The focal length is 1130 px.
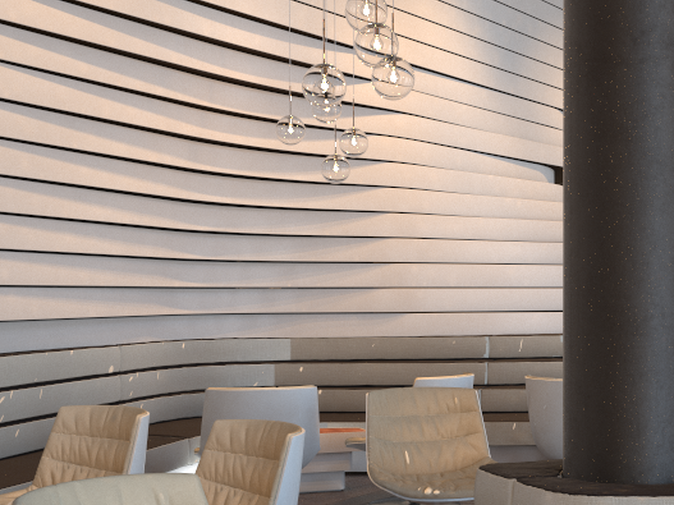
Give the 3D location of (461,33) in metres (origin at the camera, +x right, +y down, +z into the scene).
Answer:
(0.97, -1.69, 8.83)

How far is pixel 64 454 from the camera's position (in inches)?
184

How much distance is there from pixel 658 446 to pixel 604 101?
3.02 ft

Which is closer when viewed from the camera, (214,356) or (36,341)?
(36,341)

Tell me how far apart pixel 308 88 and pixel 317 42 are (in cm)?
329

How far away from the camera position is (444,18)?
8.64 metres

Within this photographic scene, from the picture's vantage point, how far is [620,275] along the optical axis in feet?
9.56

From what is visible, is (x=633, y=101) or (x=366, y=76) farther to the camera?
(x=366, y=76)

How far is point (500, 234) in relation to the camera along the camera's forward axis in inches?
340

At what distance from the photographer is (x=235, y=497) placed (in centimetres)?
402

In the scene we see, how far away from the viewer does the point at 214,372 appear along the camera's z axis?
25.7 feet

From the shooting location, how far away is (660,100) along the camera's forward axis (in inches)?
115

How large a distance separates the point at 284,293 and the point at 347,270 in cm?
47

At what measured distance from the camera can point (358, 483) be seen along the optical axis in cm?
717

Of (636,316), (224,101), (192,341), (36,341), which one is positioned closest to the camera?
(636,316)

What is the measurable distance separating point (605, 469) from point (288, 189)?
5060 mm

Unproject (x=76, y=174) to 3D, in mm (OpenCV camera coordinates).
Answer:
(-1380, -407, 6219)

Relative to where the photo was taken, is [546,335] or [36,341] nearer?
[36,341]

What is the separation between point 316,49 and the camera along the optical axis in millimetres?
7497

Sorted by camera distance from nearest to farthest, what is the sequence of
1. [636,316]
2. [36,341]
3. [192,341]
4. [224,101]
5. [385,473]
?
[636,316] → [385,473] → [36,341] → [224,101] → [192,341]

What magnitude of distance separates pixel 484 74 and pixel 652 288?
639cm

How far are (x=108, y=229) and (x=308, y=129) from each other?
1709 millimetres

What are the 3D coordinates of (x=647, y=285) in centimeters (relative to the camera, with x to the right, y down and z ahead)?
(81, 9, 290)
